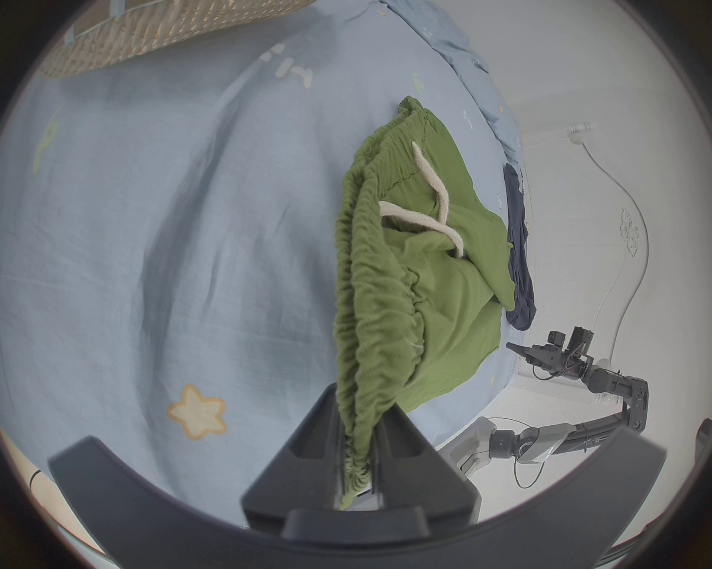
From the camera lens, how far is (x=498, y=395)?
54.7cm

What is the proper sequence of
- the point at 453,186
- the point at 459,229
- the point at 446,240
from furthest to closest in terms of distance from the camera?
the point at 453,186, the point at 459,229, the point at 446,240

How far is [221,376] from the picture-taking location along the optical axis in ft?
0.281

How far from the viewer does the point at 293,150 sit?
4.10 inches

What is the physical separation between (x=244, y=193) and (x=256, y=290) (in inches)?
2.16

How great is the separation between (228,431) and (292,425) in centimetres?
4.2

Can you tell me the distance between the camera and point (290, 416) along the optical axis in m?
0.109

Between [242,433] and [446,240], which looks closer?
[242,433]

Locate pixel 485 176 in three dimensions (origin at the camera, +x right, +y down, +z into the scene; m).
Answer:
(0.285, -0.240, 0.341)

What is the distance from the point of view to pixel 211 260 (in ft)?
0.272

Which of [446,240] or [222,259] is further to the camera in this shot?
[446,240]

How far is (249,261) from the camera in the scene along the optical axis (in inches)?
3.75

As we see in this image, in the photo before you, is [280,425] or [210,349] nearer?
[210,349]

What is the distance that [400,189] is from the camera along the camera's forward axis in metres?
0.132

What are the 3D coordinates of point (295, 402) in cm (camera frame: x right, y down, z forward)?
(-4.1, 7.8, 11.2)

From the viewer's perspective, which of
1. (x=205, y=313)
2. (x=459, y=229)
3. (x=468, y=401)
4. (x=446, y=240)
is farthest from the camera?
(x=468, y=401)

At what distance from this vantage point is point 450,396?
0.254 metres

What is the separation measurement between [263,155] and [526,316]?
0.692 meters

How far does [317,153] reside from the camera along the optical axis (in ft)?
0.374

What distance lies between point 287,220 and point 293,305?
5.1 cm

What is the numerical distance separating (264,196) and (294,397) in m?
0.126

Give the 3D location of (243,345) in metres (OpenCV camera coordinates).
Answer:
(-0.063, 0.034, 0.094)

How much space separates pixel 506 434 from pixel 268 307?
2.144 ft
